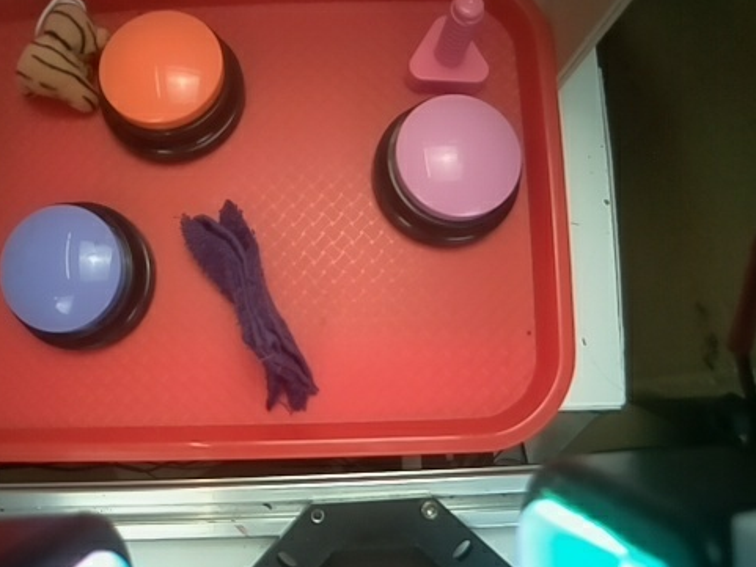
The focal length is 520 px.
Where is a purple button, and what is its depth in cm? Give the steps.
Position in the image: (76, 272)
Edges: (66, 204), (66, 338)
Span in the image = 338 − 204 = 134 px
Real span ≈ 6.9 cm
Distance from the camera = focal length × real span / span in the image = 520 × 6.9 / 134 = 26.8 cm
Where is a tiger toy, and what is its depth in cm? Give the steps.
Position in the image: (62, 54)
Edges: (53, 97), (85, 7)
Span in the image = √((85 − 53)² + (97 − 7)²) = 96 px
Real span ≈ 5.2 cm
Distance from the camera = focal length × real span / span in the image = 520 × 5.2 / 96 = 28.2 cm
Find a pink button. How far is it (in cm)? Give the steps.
Position in the image: (450, 164)
Edges: (393, 158), (521, 158)
Span in the image = 521 − 393 = 128 px
Real span ≈ 6.8 cm
Distance from the camera = focal length × real span / span in the image = 520 × 6.8 / 128 = 27.6 cm
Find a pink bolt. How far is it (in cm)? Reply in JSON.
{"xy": [455, 44], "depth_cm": 26.8}
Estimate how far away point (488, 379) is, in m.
0.298
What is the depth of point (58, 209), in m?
0.260
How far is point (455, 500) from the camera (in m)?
0.284
